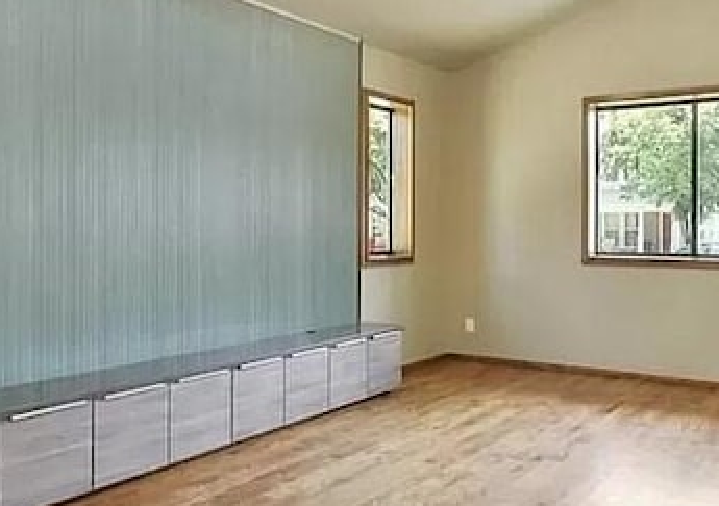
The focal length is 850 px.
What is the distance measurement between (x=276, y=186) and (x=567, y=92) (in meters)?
2.56

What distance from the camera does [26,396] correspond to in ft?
11.7

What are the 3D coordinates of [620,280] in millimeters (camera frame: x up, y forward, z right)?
(-207, 6314, 1986)

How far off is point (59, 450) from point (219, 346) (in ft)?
5.21

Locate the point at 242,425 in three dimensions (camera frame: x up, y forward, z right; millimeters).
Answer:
(-906, 4477, -604)

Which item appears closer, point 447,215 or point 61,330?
point 61,330

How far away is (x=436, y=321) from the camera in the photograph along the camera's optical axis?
721 centimetres

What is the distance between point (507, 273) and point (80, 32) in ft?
12.9

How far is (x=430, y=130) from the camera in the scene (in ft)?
23.3

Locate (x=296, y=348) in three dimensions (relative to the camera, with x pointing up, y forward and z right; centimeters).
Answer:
(-56, 495, -36)

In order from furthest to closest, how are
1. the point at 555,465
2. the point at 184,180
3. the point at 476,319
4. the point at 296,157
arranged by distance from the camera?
the point at 476,319 → the point at 296,157 → the point at 184,180 → the point at 555,465

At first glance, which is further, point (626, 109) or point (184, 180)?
point (626, 109)

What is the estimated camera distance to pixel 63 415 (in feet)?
11.5

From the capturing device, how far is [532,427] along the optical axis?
15.8 ft

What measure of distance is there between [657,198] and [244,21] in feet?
10.6

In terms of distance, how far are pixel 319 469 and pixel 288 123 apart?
2410 millimetres

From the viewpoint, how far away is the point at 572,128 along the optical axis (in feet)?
21.4

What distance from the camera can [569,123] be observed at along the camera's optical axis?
654 centimetres

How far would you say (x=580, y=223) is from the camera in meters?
6.51

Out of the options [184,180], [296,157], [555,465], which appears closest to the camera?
[555,465]

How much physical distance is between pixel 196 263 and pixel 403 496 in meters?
1.95

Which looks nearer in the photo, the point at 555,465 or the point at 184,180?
the point at 555,465

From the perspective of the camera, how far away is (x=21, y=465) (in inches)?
131
